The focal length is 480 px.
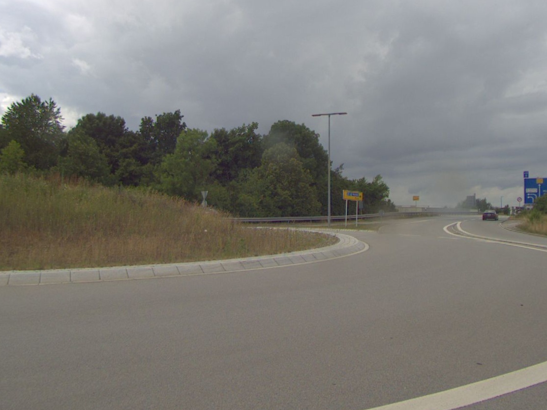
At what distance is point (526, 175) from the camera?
71.3m

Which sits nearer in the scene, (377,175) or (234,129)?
(234,129)

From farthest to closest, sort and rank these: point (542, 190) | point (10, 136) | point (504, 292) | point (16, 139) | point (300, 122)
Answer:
point (300, 122) > point (542, 190) > point (10, 136) > point (16, 139) > point (504, 292)

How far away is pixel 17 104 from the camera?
60620mm

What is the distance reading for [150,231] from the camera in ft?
50.4

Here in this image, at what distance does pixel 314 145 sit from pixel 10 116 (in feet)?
135

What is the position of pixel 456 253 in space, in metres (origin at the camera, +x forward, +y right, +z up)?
(14.48, 5.17, -1.33)

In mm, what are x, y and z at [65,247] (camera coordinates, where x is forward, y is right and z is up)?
(12955, -5757, -1143)

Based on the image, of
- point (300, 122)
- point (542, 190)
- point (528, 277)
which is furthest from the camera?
point (300, 122)

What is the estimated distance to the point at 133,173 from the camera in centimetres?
5852

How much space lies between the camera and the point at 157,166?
52.8m

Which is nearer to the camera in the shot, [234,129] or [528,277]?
[528,277]

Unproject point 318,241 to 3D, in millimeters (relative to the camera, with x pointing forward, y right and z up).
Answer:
(16327, 1436, -1147)

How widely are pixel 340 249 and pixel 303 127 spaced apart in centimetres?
5887

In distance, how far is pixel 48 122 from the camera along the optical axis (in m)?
60.9

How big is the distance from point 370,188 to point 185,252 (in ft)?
197

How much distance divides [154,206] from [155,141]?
53.4 metres

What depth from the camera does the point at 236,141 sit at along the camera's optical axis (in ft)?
203

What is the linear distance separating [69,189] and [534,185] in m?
68.5

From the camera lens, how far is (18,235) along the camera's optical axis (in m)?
13.5

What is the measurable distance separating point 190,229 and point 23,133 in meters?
52.1

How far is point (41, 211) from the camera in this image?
15.2 m

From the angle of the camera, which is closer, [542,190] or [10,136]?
[10,136]
